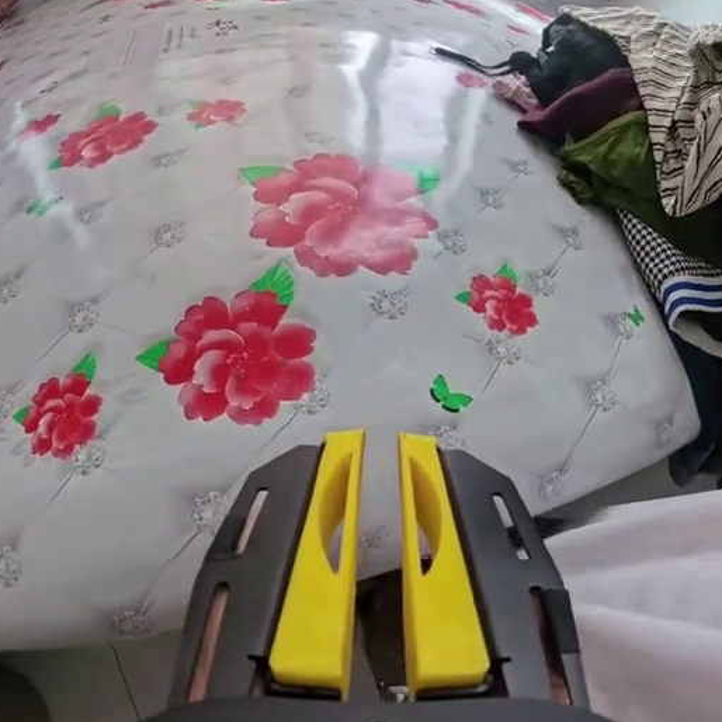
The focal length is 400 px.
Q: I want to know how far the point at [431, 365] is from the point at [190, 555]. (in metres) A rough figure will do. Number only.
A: 0.24
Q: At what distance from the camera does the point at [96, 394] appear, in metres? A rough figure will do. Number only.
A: 0.28
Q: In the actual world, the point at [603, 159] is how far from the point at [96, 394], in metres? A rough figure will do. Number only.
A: 0.68
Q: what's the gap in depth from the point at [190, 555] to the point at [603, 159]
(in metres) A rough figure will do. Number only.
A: 0.24
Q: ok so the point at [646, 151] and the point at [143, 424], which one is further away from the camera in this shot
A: point at [646, 151]
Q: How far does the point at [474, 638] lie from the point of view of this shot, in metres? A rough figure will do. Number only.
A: 0.06
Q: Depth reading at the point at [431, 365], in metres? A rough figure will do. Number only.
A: 0.34
